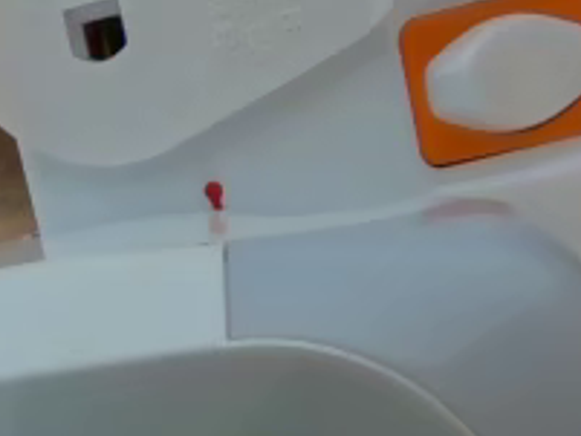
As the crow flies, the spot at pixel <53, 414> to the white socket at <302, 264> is 2.3 cm.
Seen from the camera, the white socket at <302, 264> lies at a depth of 7.7 cm.
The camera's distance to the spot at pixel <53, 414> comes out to 7.3 cm.
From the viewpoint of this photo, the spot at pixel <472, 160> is 10.2 cm away.
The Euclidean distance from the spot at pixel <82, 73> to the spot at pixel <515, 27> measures 4.4 cm.
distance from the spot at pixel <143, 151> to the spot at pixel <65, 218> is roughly 1.2 cm
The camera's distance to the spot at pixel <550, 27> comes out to 10.2 cm.
